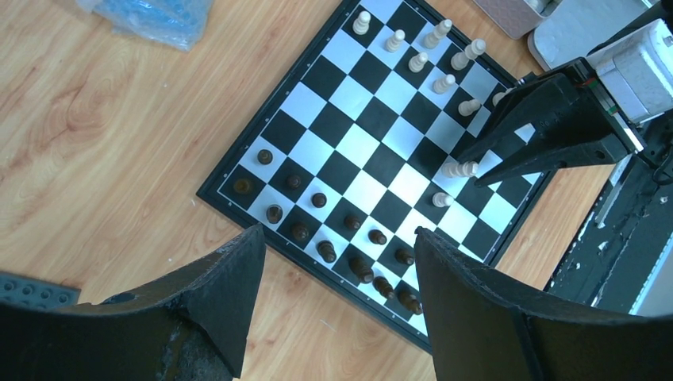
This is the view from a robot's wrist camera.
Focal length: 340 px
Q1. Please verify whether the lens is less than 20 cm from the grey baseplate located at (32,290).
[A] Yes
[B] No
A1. [B] No

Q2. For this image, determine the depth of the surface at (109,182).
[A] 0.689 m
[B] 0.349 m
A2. [B] 0.349 m

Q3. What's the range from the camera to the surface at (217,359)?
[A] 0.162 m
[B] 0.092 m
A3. [B] 0.092 m

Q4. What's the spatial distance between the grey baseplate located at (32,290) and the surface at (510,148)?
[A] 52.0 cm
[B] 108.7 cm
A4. [A] 52.0 cm

